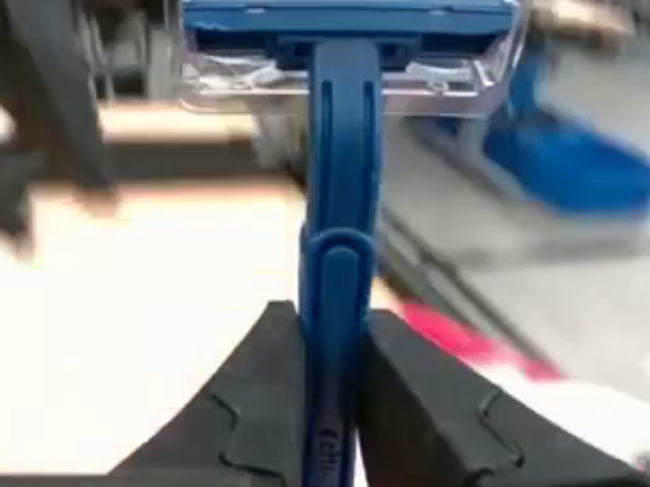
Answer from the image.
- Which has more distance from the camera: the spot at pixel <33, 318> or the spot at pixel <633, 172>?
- the spot at pixel <633, 172>
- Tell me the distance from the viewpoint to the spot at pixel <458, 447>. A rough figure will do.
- 7 centimeters
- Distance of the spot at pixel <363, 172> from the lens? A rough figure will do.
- 9 centimeters
